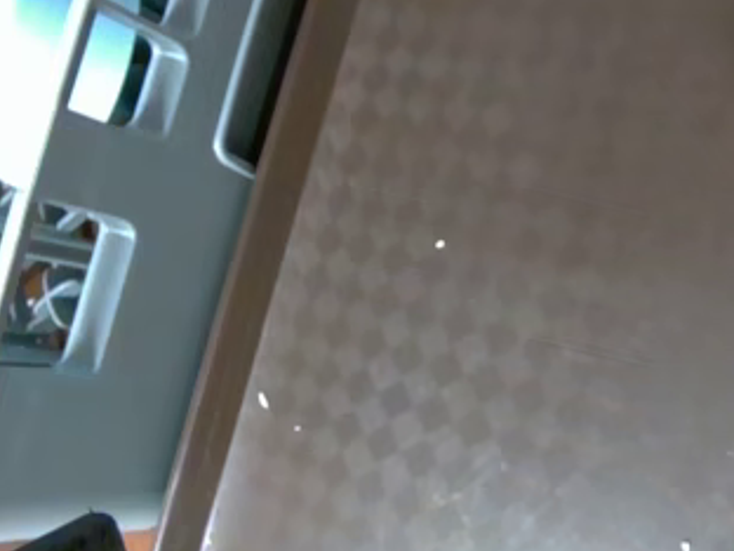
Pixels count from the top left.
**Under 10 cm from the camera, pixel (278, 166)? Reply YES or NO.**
NO

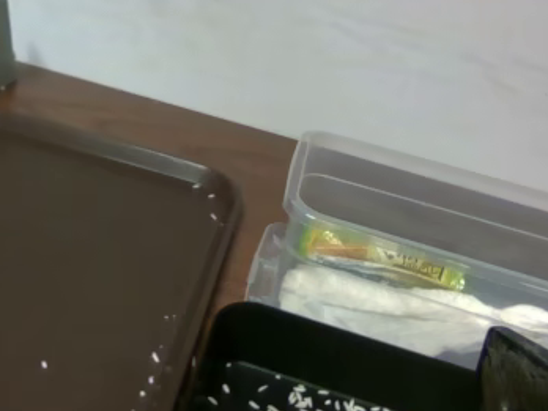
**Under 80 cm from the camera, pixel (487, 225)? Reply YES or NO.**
YES

